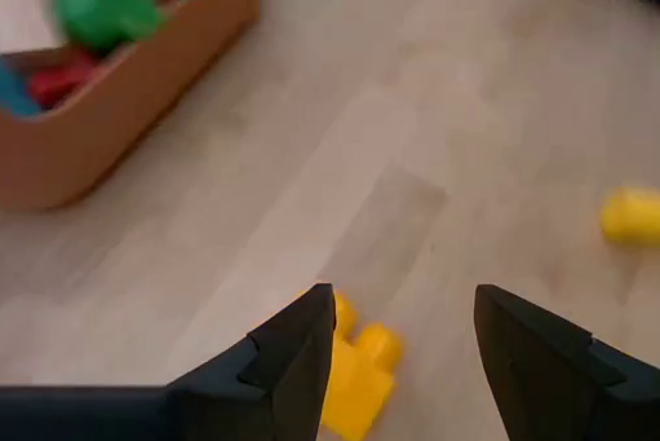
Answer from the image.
What distance lies between the yellow cylinder at (649, 217) and the tips of the gripper? Roughly is fine. Tell me briefly.
24 cm away.
